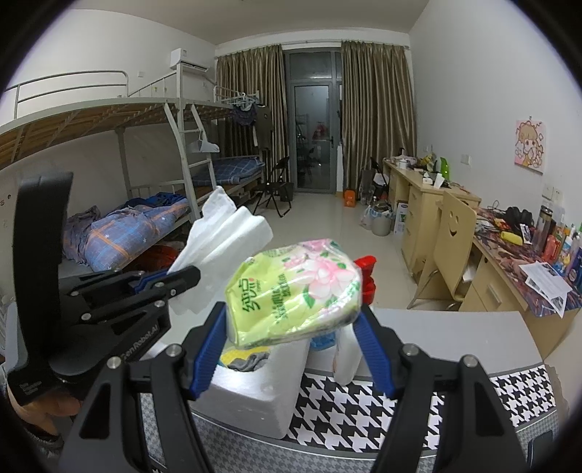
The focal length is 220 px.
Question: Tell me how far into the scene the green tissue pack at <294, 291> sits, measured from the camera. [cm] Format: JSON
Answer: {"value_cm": 10.9}

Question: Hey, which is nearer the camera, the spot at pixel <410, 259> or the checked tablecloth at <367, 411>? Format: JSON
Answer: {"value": "checked tablecloth at <367, 411>"}

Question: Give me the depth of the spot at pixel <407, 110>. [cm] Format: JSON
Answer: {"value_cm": 263.7}

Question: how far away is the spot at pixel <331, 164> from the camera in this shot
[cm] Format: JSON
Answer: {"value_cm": 353.9}

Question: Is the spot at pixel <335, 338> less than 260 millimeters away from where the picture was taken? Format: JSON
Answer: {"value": false}

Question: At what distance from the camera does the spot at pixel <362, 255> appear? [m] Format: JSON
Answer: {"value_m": 2.012}

